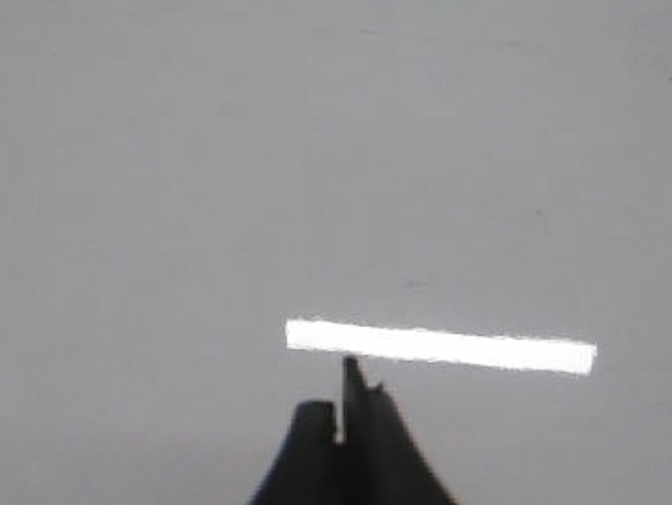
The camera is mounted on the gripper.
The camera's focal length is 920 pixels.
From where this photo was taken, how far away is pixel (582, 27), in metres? About 0.34 metres.
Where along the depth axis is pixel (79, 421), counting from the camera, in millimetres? Estimated at 326 millimetres.
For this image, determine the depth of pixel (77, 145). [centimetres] Depth: 34 centimetres.
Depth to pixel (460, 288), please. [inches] Roughly 13 inches.
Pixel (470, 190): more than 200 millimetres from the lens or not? yes
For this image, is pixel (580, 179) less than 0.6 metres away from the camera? yes
